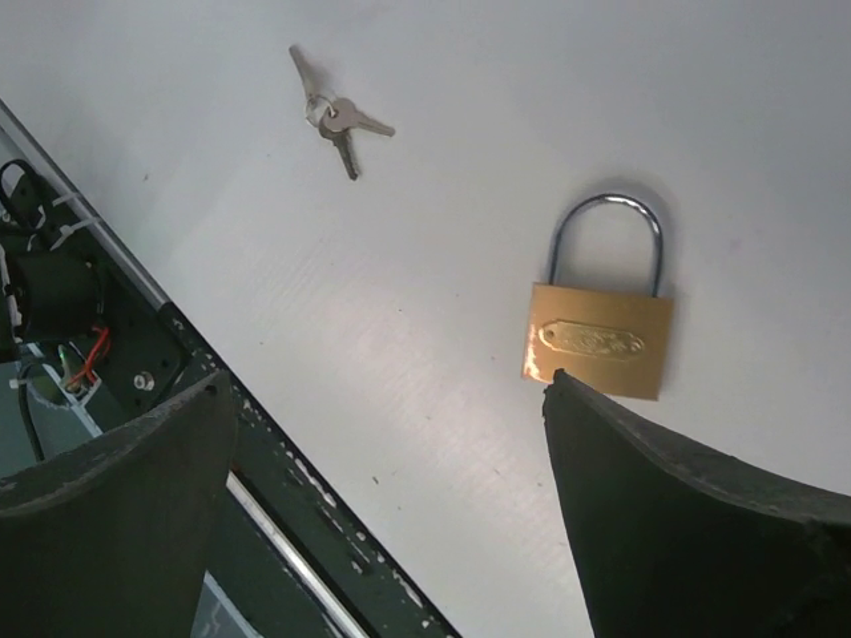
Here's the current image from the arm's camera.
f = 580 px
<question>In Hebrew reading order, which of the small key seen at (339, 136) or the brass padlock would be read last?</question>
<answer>The small key</answer>
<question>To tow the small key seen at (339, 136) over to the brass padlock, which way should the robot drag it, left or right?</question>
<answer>Right</answer>
